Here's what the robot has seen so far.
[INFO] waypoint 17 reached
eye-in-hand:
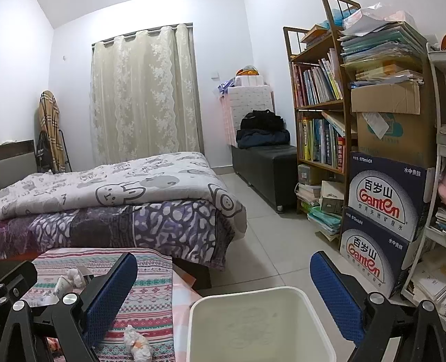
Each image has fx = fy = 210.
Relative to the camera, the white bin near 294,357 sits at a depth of 35 cm.
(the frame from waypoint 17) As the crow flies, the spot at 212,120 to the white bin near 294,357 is 260 cm.
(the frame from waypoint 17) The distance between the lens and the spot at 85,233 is 62 cm.
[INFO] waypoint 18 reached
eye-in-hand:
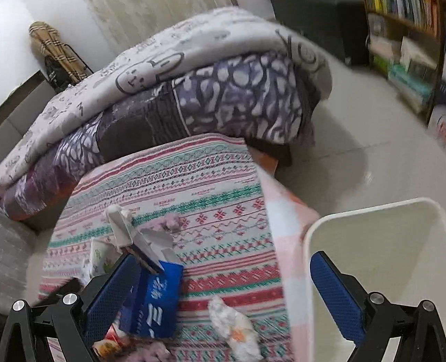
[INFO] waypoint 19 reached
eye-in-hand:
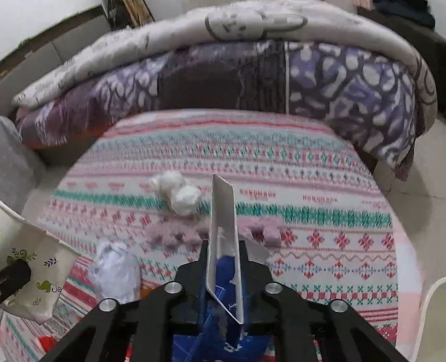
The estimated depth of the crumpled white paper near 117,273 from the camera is 18 cm.
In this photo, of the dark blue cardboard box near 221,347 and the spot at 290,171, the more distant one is the spot at 290,171.
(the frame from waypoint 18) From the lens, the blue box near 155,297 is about 23 cm away.
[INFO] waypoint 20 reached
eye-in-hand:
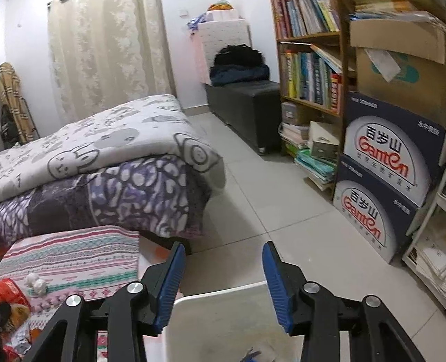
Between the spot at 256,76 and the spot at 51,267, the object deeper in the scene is the spot at 256,76.
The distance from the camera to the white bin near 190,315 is 30 cm.
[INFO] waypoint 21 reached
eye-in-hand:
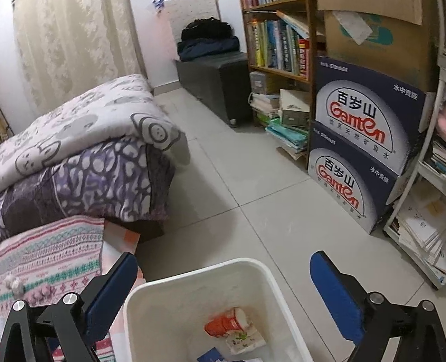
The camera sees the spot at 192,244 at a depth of 65 cm.
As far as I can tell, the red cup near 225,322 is 39 cm from the camera.
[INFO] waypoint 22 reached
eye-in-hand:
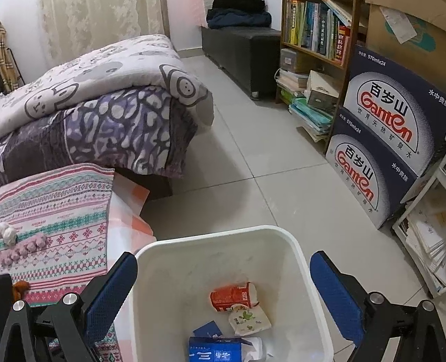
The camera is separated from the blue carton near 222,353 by 32 cm.
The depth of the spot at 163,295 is 32 cm.
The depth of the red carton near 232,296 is 40 cm.
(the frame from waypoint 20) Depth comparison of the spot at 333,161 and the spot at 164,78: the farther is the spot at 164,78.
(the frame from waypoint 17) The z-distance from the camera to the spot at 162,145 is 265 cm.
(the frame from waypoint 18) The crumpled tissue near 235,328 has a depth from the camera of 18 cm.
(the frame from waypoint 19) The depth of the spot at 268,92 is 36 cm.
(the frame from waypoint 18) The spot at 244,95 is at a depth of 42 cm.
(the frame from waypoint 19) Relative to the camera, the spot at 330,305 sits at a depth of 6 cm.
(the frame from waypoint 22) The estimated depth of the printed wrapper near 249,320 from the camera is 37 cm.
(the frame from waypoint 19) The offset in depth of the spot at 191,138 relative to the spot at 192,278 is 25 cm.
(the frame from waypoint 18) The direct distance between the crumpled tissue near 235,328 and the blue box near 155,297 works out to 11 cm.
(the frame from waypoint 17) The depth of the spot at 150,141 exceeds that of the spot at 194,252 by 201 cm.
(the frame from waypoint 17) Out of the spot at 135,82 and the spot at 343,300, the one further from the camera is the spot at 135,82.
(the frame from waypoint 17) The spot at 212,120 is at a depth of 264 cm.
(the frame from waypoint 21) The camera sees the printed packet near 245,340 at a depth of 36 cm.
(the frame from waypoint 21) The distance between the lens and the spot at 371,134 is 47 cm.
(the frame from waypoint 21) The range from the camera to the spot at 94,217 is 46 cm.
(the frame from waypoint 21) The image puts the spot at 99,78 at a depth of 193 cm.
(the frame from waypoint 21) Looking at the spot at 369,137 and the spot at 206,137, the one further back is the spot at 206,137.
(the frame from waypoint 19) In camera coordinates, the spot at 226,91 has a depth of 38 cm.
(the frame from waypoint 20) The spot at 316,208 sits 82 cm from the camera.
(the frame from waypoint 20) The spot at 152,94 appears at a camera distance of 226 cm.
